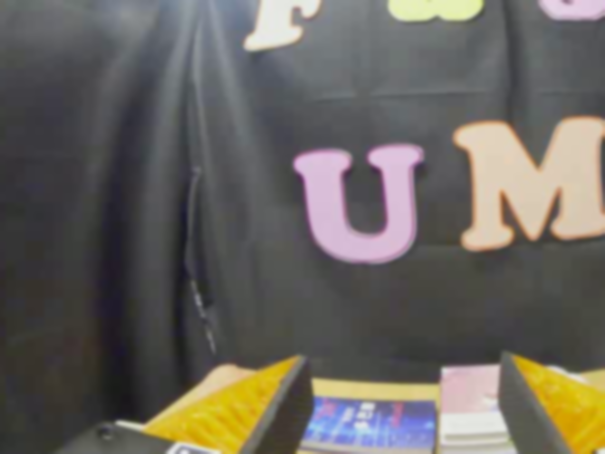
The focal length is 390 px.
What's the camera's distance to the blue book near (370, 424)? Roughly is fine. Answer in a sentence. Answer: The z-distance from the camera to the blue book near (370, 424) is 24 inches.
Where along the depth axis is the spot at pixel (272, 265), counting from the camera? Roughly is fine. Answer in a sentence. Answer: The camera sees the spot at pixel (272, 265) at a depth of 40 inches.
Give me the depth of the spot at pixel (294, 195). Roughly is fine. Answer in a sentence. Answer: From where the picture was taken, the spot at pixel (294, 195) is about 38 inches away.
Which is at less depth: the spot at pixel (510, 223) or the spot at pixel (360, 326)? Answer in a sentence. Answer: Of the spot at pixel (510, 223) and the spot at pixel (360, 326), the one in front from the camera's view is the spot at pixel (510, 223).
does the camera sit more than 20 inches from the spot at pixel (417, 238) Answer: Yes
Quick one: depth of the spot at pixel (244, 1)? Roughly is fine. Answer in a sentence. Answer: The camera is separated from the spot at pixel (244, 1) by 39 inches.
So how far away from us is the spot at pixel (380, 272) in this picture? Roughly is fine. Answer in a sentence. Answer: In this image, the depth of the spot at pixel (380, 272) is roughly 36 inches.
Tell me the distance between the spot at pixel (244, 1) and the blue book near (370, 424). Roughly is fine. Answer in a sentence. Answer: In the real scene, the spot at pixel (244, 1) and the blue book near (370, 424) are separated by 49 inches, point to point.
